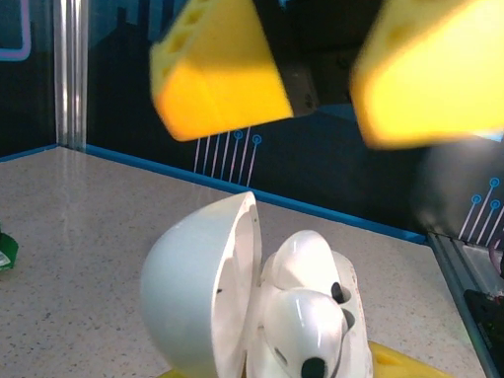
Question: how far is it the earbud at (x=305, y=324) to the charging case at (x=206, y=290)
Give it in mm. Leave out the unit.
Answer: 15

Question: will need to grip the earbud at (x=305, y=324), how wide is it
Give it in mm. Leave out the unit.
Answer: 13

Question: Depth of the earbud at (x=305, y=324) from the viewer? Give it in mm. Leave out the unit.
Answer: 57

